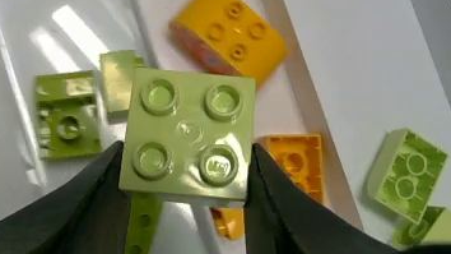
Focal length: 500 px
Q1. Would a 2 cm slot accommodate the lime-green four-stud lego widthwise? (yes/no)
A1. no

Q2. I'd like the distance from the camera to the lime-green four-stud lego.
A2. 12.0 cm

Q3. depth from camera for the white tray
A3. 32.3 cm

